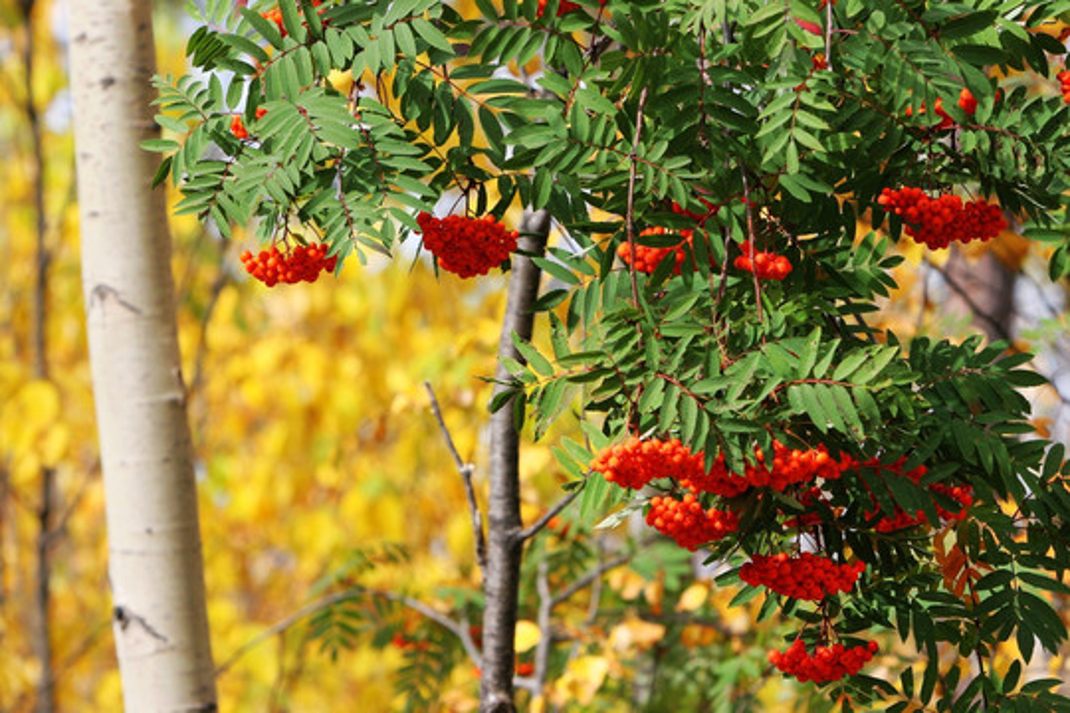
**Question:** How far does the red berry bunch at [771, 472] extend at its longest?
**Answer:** 113 millimeters

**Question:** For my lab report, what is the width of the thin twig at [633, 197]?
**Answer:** 4 millimeters

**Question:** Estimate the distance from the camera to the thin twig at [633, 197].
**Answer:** 1178 millimeters

